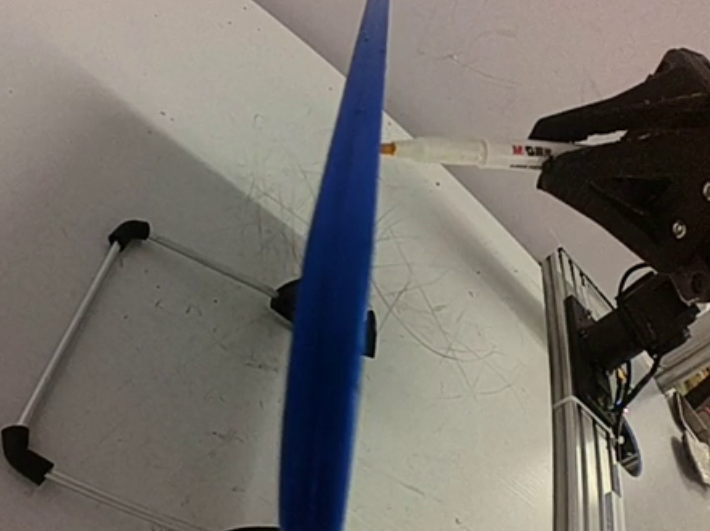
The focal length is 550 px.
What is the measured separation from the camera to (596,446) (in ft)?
1.627

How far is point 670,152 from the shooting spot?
0.160 m

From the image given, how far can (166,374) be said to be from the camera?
0.835ft

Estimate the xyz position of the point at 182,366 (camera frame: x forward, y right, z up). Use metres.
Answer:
(0.265, -0.087, -0.051)

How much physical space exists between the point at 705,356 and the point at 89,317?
85.0 centimetres

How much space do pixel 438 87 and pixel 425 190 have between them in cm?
17.0

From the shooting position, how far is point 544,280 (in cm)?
71.6

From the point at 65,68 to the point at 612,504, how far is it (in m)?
0.598

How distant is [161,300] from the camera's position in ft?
0.920

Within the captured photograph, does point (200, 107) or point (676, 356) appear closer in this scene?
point (200, 107)

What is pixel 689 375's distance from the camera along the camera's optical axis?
759 millimetres

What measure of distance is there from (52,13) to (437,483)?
46.1 cm

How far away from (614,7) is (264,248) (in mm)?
545

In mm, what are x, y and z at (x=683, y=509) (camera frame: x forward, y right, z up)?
(591, 444, -315)

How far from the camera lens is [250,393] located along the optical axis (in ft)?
0.927

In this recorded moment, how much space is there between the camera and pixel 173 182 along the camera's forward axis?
0.344 m

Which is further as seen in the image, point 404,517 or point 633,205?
point 404,517

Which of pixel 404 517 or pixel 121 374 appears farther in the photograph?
pixel 404 517

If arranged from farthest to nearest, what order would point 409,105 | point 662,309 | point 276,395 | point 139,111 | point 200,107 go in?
point 409,105
point 662,309
point 200,107
point 139,111
point 276,395

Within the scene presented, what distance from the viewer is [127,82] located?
378 millimetres

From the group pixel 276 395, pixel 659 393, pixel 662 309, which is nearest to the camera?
pixel 276 395

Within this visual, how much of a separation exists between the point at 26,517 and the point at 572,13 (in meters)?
0.722

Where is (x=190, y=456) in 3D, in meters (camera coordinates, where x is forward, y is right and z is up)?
(0.236, -0.076, -0.088)
